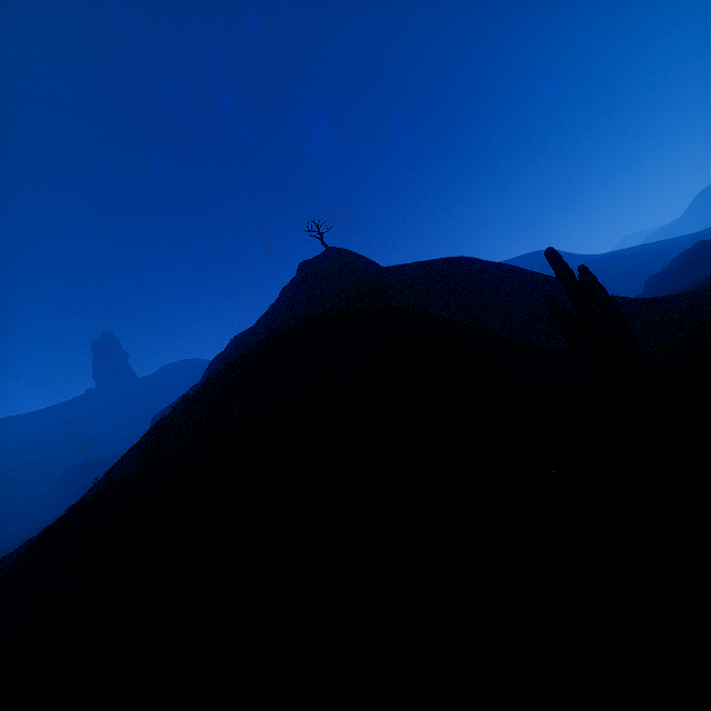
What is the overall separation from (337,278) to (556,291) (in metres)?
17.6

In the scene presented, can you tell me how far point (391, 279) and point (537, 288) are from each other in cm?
1096

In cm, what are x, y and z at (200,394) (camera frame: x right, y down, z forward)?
(-649, 165, 1489)

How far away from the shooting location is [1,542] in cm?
6906

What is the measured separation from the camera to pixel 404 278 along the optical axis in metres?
25.9

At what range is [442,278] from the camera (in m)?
28.5

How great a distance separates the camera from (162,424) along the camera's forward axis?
17234 mm

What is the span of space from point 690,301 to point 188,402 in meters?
26.2

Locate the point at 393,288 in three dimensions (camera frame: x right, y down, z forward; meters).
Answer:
(2.46, -4.31, 22.81)

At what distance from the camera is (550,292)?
24.7m

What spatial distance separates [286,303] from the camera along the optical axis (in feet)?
119

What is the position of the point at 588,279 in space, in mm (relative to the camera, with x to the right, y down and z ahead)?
(6000, -1962, 9164)

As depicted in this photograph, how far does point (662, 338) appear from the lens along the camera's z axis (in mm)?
13578

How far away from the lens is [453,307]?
997 inches

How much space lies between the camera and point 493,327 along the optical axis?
734 inches

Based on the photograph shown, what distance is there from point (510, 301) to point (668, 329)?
10.9 meters

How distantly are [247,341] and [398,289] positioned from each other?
19488 mm
